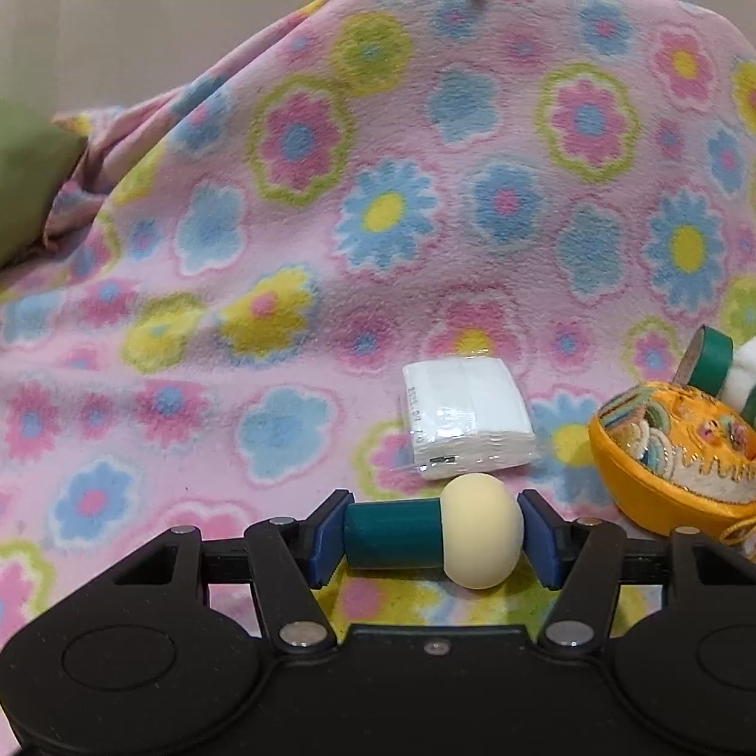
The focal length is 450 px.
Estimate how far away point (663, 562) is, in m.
0.087
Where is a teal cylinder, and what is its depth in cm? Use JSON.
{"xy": [707, 361], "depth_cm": 18.8}
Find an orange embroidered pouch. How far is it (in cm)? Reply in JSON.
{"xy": [683, 461], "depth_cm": 12.8}
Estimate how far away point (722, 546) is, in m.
0.081
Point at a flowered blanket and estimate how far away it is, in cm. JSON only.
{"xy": [374, 243], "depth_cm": 23.4}
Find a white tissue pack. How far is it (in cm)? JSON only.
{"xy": [468, 418], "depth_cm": 18.0}
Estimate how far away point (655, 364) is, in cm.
24.7
